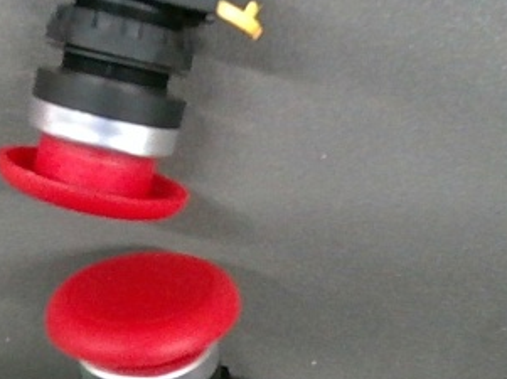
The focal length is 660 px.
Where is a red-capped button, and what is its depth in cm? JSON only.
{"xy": [140, 312], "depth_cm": 12.5}
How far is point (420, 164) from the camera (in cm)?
14.7
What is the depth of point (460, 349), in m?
0.159
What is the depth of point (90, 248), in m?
0.157
